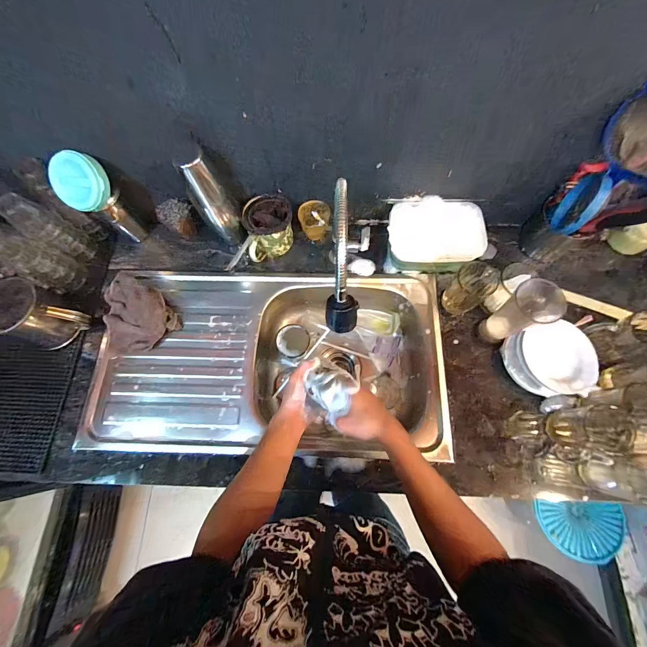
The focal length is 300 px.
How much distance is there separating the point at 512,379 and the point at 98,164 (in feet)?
3.005

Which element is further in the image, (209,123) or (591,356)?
(591,356)

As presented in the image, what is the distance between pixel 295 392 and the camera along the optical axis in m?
0.528

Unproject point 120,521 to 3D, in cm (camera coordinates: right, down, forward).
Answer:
(-83.2, 81.1, 124.4)

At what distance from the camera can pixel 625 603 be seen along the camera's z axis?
106.1cm

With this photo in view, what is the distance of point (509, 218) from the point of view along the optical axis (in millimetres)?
692

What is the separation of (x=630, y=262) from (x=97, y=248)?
127.4 cm

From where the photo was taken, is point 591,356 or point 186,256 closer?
point 591,356

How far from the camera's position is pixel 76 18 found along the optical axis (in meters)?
0.427

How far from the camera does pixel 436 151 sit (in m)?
0.645

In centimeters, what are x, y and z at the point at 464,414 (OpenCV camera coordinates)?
(28.5, 18.3, 61.1)

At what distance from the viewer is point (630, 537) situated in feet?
3.489

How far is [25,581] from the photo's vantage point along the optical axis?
0.964m

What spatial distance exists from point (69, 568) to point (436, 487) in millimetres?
1376

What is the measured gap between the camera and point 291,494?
0.668m

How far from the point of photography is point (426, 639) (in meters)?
0.247

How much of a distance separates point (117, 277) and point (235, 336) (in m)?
0.316

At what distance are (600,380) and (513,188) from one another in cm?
43.2

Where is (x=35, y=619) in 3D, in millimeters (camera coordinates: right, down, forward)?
(-909, 934, 956)

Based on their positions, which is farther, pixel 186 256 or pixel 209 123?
pixel 186 256

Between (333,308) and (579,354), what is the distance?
530mm

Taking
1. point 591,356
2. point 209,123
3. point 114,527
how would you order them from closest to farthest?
point 209,123 → point 591,356 → point 114,527

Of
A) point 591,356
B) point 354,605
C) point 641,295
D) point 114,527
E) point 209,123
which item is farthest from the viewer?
point 114,527
